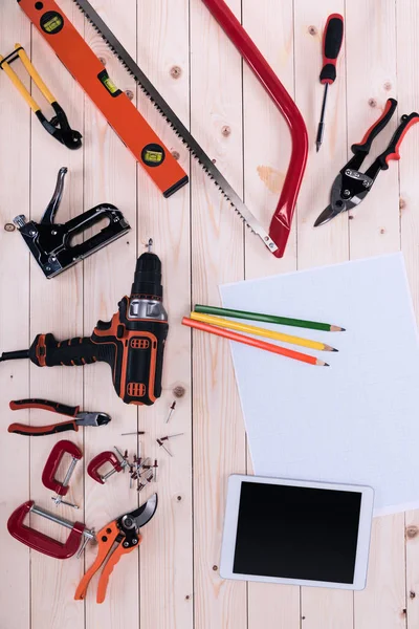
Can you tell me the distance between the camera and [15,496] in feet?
3.81

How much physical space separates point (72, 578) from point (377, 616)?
0.62 meters

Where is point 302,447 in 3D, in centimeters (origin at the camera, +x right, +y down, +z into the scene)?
(19, 27, 114)

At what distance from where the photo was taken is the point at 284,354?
1.12 metres

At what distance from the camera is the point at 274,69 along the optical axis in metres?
1.18

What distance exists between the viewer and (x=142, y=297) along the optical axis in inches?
42.3

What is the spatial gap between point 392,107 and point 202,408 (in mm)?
712

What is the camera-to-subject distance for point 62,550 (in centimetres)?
112

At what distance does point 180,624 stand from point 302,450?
428mm

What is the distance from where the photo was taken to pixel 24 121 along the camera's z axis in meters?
1.18

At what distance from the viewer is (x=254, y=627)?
3.76 ft

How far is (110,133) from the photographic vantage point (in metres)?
1.17

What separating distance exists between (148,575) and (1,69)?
1077 millimetres

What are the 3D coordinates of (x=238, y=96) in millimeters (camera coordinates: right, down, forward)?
(59, -449, 1174)

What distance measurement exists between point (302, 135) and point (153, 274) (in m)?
0.40

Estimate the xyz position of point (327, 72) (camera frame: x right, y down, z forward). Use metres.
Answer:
(0.24, -0.48, 1.14)

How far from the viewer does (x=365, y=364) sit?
1143mm

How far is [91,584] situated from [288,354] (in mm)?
610
